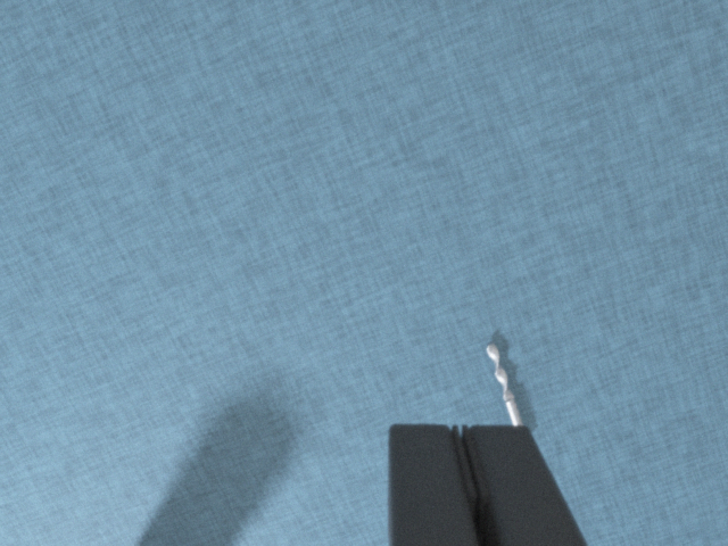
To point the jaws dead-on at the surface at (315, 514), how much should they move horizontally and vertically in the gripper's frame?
In the plane normal to the approach direction, the tool must move to align with the surface at (315, 514) by 0.05 m left and 0.12 m down.
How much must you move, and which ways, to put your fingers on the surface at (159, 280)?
Your fingertips get to the surface at (159, 280) if you move the hand 0.12 m left, 0.00 m up and 0.14 m forward.
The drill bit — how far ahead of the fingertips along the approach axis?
Ignoring sideways offset, the drill bit is ahead of the fingertips along the gripper's pointing direction by 0.14 m.
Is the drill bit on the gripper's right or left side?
To center on the drill bit, the arm must translate right.
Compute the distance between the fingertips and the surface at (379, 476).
The Euclidean distance from the gripper fingertips to the surface at (379, 476) is 0.17 m.
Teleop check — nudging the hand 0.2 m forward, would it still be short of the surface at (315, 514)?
no
